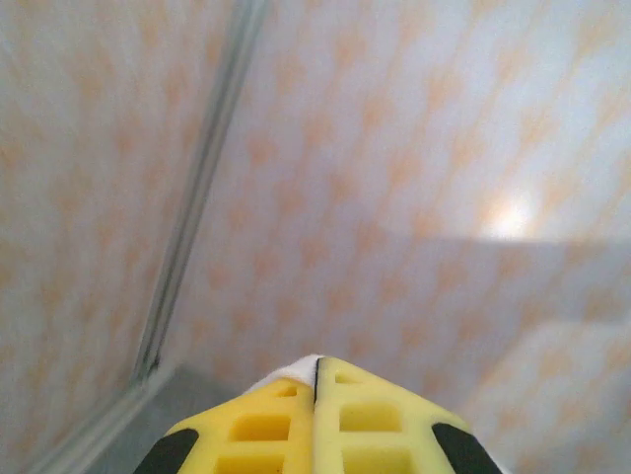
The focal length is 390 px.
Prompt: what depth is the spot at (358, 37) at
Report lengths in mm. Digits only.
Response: 543

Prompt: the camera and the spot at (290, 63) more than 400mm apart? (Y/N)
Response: Y

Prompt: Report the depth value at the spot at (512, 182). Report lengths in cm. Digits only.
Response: 55.4

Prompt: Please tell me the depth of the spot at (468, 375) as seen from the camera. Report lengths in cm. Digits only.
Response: 65.6

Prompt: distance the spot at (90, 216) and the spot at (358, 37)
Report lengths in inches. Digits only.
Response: 16.7

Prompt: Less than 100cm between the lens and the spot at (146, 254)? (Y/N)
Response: Y

